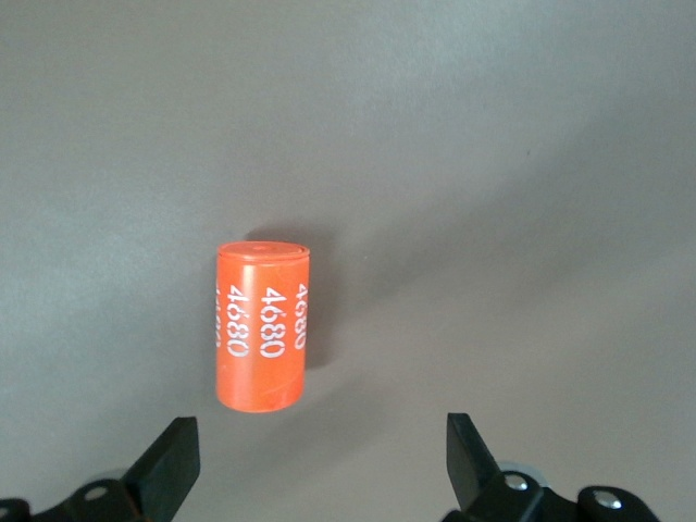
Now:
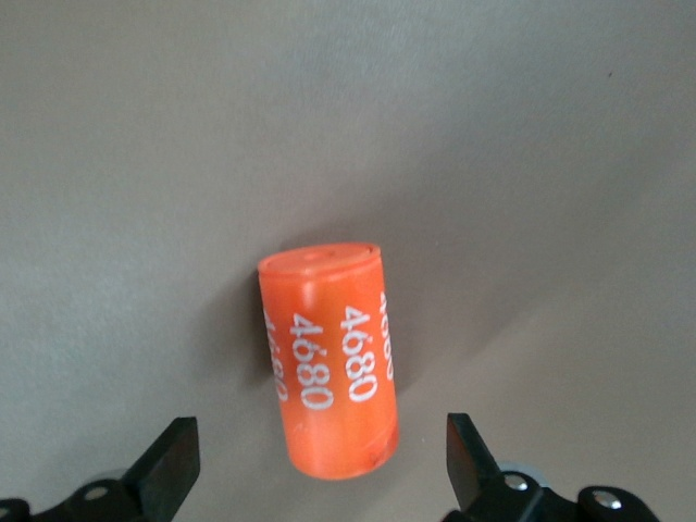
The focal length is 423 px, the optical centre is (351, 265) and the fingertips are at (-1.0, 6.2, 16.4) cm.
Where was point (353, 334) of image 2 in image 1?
[270, 308]
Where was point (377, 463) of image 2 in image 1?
[275, 407]
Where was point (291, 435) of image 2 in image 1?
[218, 373]
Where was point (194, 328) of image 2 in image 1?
[168, 284]
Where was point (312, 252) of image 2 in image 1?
[260, 245]
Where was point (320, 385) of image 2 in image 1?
[241, 339]
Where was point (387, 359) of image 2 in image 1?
[298, 333]
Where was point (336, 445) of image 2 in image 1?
[246, 386]
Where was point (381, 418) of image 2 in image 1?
[284, 373]
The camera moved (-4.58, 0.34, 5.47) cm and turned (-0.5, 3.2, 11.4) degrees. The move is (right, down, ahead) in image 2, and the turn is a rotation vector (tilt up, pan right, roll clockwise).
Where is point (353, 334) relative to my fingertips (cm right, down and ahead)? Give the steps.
Match in image 1: (270, 308)
Lens distortion: small
With the camera's turn undone = (270, 308) rotated by (0.5, -3.2, -11.4) degrees = (255, 322)
Shift in x = 255 − 353 = -98 px
Pixels from centre = 255 − 351 = -96 px
Depth = (focal length × move right − pixels from centre × move ahead) / shift = (423 × (-4.58) − (-96) × 5.47) / (-98) = (-1937.34 − (-525.12)) / (-98) = -1412.22 / (-98) = 14.4 cm
Right of the camera = (x − centre x) × depth / focal length = (353 − 351) × 14.4 / 423 = 0.1 cm
Down from the camera = (y − centre y) × depth / focal length = (334 − 265) × 14.4 / 423 = 2.3 cm
From the fingertips = (right, down, depth) − fingertips = (0.1, 2.3, 14.4) − (-1.0, 6.2, 16.4) = (1.1, -3.9, -2.0) cm
If I closed now, would that point be between the fingertips? no
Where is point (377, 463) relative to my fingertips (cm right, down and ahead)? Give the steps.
Match in image 1: (275, 407)
Lens distortion: small
With the camera's turn undone = (275, 407) rotated by (0.5, -3.2, -11.4) degrees = (280, 419)
Shift in x = 280 − 377 = -97 px
Pixels from centre = 280 − 351 = -71 px
Depth = (focal length × move right − pixels from centre × move ahead) / shift = (423 × (-4.58) − (-71) × 5.47) / (-97) = (-1937.34 − (-388.37)) / (-97) = -1548.97 / (-97) = 16.0 cm
Right of the camera = (x − centre x) × depth / focal length = (377 − 351) × 16.0 / 423 = 1.0 cm
Down from the camera = (y − centre y) × depth / focal length = (463 − 265) × 16.0 / 423 = 7.5 cm
From the fingertips = (right, down, depth) − fingertips = (1.0, 7.5, 16.0) − (-1.0, 6.2, 16.4) = (2.0, 1.3, -0.4) cm
If I closed now, would that point be between the fingertips? maybe
